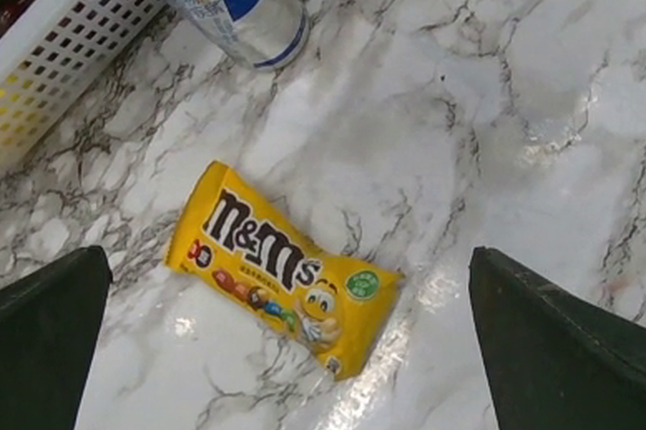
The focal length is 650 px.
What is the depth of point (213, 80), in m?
0.390
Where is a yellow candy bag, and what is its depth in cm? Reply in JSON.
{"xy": [318, 298], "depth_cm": 31.1}
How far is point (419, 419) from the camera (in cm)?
31.5
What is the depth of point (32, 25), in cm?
30.4
